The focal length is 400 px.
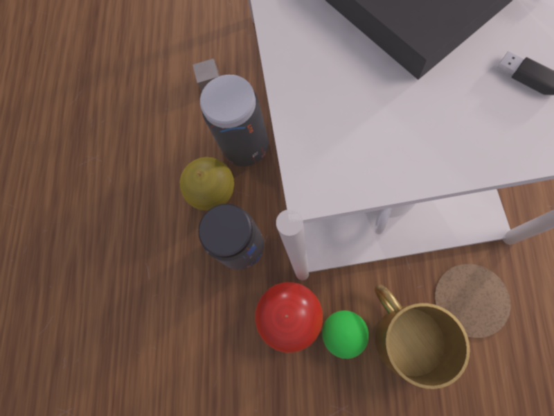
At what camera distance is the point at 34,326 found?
56.0cm

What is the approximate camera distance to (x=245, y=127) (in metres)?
0.486

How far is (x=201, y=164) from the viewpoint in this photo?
532 mm

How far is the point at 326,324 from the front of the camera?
1.599 ft

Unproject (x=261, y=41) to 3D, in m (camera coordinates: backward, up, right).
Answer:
(-0.305, 0.128, -0.012)

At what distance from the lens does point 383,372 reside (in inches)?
19.81

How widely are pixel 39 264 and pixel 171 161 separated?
244mm

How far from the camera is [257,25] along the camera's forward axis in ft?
1.015

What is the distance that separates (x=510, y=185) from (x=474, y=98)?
0.065m

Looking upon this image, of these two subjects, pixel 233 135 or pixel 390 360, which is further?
pixel 233 135

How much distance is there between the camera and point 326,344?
482 mm

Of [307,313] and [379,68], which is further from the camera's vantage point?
[307,313]

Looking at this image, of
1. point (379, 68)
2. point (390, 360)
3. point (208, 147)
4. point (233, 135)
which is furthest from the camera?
point (208, 147)

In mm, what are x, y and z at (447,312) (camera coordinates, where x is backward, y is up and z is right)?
(-440, -115, 189)

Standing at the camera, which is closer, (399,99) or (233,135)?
(399,99)

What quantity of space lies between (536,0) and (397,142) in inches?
6.10

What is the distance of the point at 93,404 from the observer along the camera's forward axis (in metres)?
0.524

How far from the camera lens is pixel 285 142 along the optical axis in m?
0.280

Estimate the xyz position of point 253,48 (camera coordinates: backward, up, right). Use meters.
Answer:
(-0.654, 0.263, -0.039)

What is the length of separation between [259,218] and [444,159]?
0.340 m

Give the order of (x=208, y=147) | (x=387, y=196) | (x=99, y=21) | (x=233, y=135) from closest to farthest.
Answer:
(x=387, y=196)
(x=233, y=135)
(x=208, y=147)
(x=99, y=21)

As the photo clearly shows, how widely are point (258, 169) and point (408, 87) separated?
13.21 inches

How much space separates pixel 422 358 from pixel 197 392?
0.956ft
